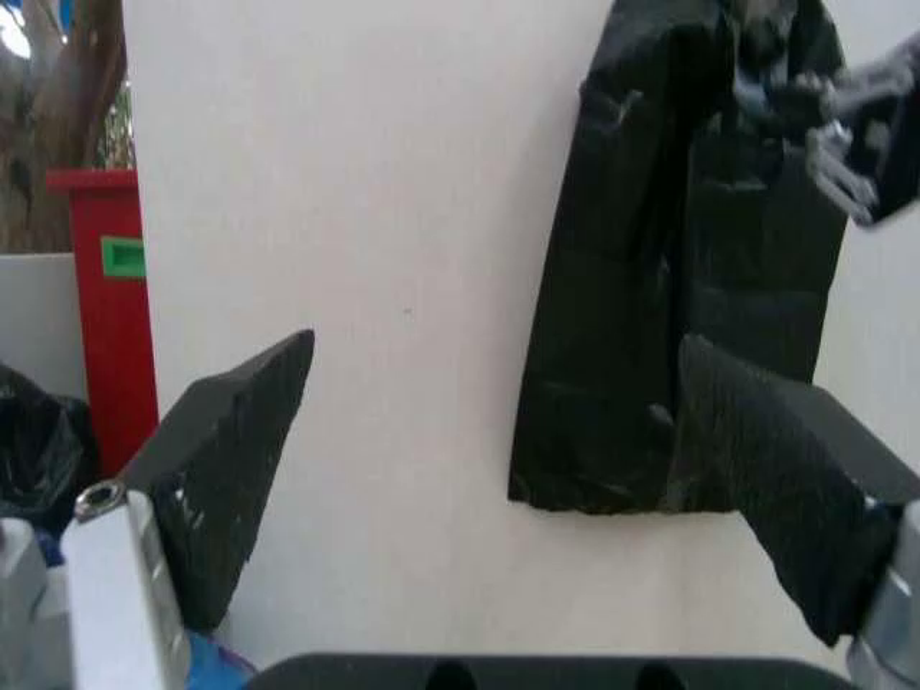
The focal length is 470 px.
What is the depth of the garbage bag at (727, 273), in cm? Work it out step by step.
Real span ≈ 28.1 cm
Edge pixels: (550, 237), (826, 294)
Span in the image = √((826 - 550)² + (294 - 237)²) = 282 px
Distance = focal length × real span / span in the image = 470 × 28.1 / 282 = 46.8 cm
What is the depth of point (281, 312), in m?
0.505
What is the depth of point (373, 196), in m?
0.486
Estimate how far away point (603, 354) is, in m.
0.490
